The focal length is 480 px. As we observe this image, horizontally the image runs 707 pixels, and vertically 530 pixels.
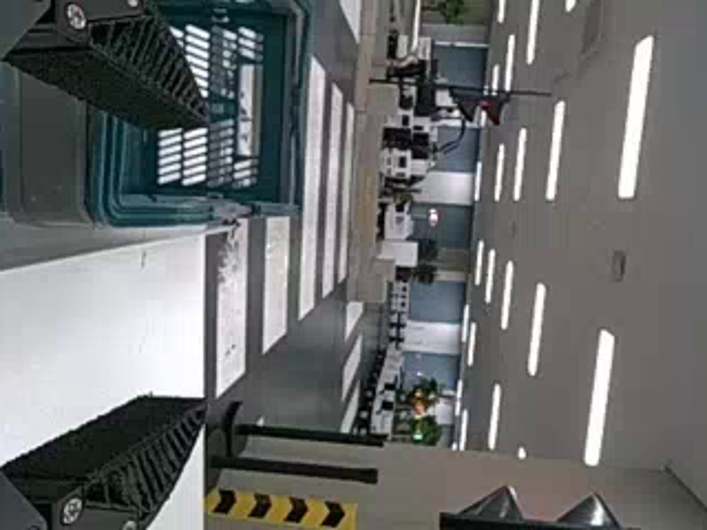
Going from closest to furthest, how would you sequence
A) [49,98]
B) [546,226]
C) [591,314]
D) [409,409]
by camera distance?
[49,98] < [591,314] < [546,226] < [409,409]

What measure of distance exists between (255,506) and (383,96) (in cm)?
544.7

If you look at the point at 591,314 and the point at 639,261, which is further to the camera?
the point at 591,314

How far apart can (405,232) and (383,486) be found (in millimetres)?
7280

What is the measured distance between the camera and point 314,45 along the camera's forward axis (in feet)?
13.23

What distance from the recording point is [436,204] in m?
11.11

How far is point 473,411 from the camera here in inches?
394.65

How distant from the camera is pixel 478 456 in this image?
9.926ft

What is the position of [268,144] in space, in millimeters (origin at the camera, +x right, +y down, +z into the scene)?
(-81, -117, 469)

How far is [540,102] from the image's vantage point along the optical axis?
700.8 cm

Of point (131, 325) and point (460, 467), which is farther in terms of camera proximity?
point (460, 467)

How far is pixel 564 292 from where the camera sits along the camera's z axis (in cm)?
534.2

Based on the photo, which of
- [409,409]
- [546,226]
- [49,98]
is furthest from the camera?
[409,409]

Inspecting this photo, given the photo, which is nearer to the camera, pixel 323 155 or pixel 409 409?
pixel 323 155

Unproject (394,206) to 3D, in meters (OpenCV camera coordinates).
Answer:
(0.804, -1.133, 9.249)

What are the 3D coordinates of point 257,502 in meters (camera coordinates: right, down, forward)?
(-0.488, 1.219, 2.486)

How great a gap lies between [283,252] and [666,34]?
3275mm

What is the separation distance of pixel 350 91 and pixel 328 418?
4062 mm

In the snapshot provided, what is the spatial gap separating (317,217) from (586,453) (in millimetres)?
3281

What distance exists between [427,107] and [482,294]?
4.13m

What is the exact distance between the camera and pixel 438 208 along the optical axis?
11.10 meters

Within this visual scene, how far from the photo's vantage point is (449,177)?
11030 mm

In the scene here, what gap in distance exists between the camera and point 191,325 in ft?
2.05
